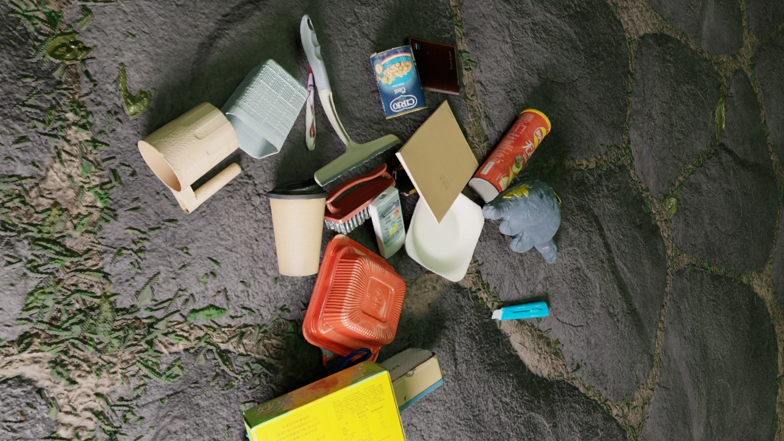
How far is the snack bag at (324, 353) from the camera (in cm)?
91.3
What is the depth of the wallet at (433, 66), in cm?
105.5
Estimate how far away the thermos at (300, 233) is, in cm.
85.9
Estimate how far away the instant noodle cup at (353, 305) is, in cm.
91.4
